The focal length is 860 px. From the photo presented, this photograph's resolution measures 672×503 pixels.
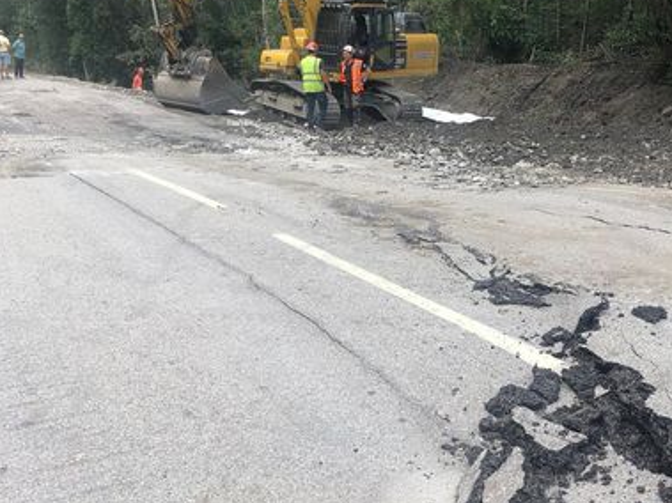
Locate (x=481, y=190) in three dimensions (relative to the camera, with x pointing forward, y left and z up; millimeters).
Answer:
(10767, -1847, 777)

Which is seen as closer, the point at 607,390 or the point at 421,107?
the point at 607,390

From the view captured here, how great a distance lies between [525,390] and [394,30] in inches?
618

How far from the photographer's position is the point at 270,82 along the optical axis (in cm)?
2072

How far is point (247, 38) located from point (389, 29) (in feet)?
60.3

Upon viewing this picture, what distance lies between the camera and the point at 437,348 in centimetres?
528

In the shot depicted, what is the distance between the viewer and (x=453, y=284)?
6.57m

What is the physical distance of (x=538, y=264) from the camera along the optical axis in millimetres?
7021

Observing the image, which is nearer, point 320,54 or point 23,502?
point 23,502

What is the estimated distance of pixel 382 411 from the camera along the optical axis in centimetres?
445

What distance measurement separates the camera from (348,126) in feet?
61.8

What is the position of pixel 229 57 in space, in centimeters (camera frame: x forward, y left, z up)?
(3765, 469, 858)

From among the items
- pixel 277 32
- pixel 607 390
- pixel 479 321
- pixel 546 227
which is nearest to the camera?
pixel 607 390

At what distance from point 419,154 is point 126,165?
485 cm

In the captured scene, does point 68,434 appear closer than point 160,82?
Yes

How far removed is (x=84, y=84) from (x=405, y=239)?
80.5ft

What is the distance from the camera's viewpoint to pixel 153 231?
337 inches

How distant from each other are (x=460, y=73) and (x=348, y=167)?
14.2 metres

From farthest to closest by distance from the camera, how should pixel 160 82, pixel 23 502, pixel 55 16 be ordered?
pixel 55 16
pixel 160 82
pixel 23 502

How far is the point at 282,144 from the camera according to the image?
52.9 feet

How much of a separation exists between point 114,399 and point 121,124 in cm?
1422

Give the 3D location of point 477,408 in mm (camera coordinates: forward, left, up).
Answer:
(4446, -737, -813)

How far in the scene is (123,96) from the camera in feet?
80.5
